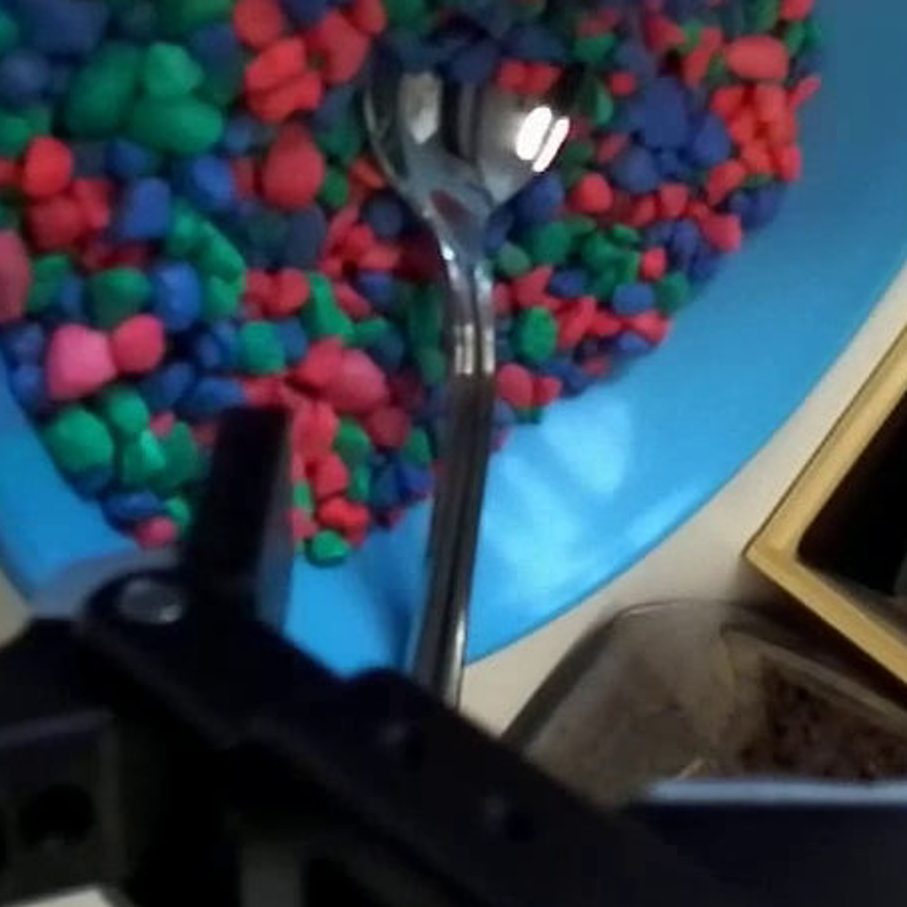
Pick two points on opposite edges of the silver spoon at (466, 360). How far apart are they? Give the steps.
Physical size: about 7.4 cm
Endpoints: (466, 86), (466, 626)
Apparent size = 626 - 86 = 540 px
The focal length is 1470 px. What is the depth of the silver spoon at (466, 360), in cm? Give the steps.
Depth = focal length * physical size / apparent size = 1470 * 7.4 / 540 = 20.1 cm
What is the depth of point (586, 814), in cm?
8.6
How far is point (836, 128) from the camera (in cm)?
23.9
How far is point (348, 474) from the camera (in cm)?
20.6
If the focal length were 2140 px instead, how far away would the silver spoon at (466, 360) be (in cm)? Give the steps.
Depth = focal length * physical size / apparent size = 2140 * 7.4 / 540 = 29.3 cm
